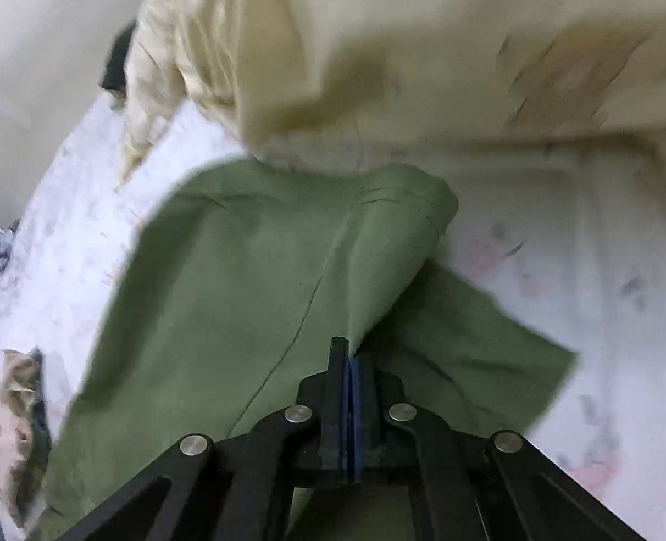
Report the depth value at point (x=188, y=88). Use cm.
34.4 cm
Is it the case that point (x=489, y=0) is closer to the camera than point (x=533, y=202)?
yes
What depth does the camera see point (x=204, y=325) at? Use cm.
19.8 cm
Please tell me the depth of point (x=444, y=32) as seen from the camera. Use cm.
8.7 cm
what is distance of point (x=272, y=441) to the camera
Use cm.
7.0 cm
Quick check: how far is point (x=444, y=32) from point (x=489, y=0)? Use cm.
2.2 cm
I'd like the distance from the camera to point (x=403, y=453). Use cm.
6.9 cm
Distance between point (x=272, y=441) and point (x=533, y=202) please
Use cm.
16.4 cm
